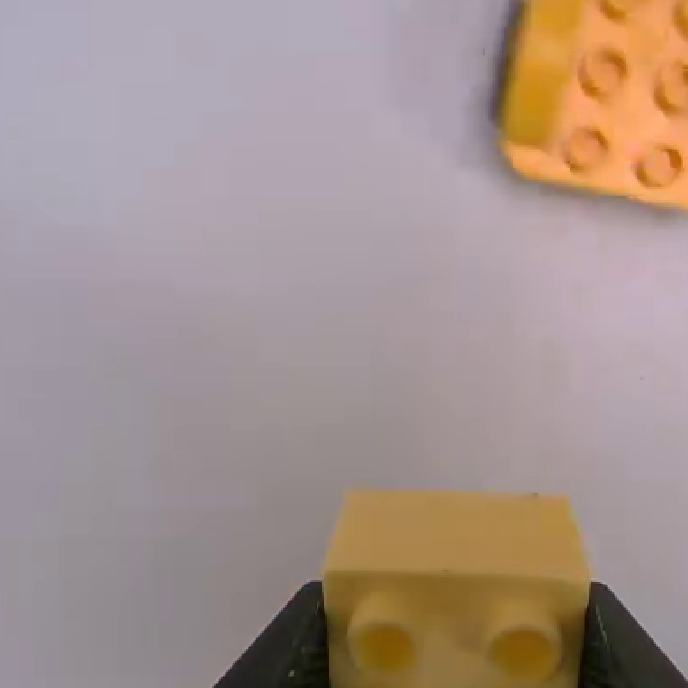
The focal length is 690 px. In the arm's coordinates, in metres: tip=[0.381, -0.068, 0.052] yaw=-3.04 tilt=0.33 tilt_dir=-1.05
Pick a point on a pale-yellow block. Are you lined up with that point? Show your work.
Pale-yellow block: at (457, 536)
Going straight down, the gripper lands at: (446, 623)
Gap right in the picture ~ 0.001 m
Gap up in the picture ~ 0.013 m
Picture right, in the arm's axes = (cos(yaw), sin(yaw)) = (cos(-3.04), sin(-3.04)) = (-0.995, -0.101)
Picture up, in the arm's axes = (-sin(yaw), cos(yaw)) = (0.101, -0.995)
Move = gap right * picture right + gap up * picture up = 0.001 * (-0.995, -0.101) + 0.013 * (0.101, -0.995) = (0.000, -0.013) m
Goal = tip + move = (0.381, -0.068) + (0.000, -0.013) = (0.381, -0.081) m
Length of the move = sqrt(0.000**2 + (-0.013)**2) = 0.013 m
Lined up (within 0.02 m)? 0.013 < 0.02, so yes
